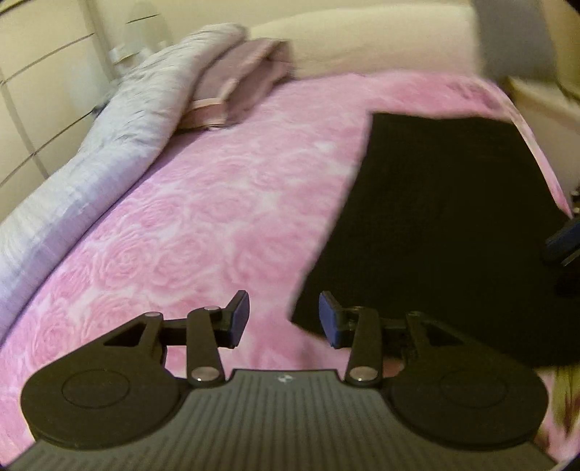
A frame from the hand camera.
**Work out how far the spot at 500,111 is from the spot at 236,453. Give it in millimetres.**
726 millimetres

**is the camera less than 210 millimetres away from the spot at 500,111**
No

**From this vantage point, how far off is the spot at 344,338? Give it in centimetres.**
It's about 10.2 centimetres away.

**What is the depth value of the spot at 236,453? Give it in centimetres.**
It's about 3.9 centimetres away.

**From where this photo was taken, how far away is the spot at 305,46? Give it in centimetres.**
83.1 centimetres or so.

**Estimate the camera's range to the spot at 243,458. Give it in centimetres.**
Somewhere near 3.8 centimetres.

